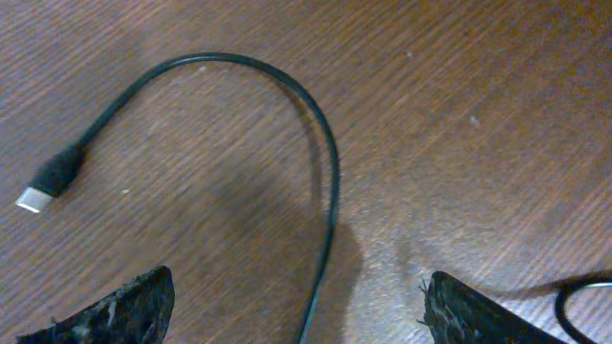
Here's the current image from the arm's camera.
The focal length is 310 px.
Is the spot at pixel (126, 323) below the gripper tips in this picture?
yes
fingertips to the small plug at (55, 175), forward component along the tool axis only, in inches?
~1.8 in
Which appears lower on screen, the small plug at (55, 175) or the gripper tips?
the gripper tips
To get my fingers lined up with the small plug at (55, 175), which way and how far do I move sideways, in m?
0.106 m to the left
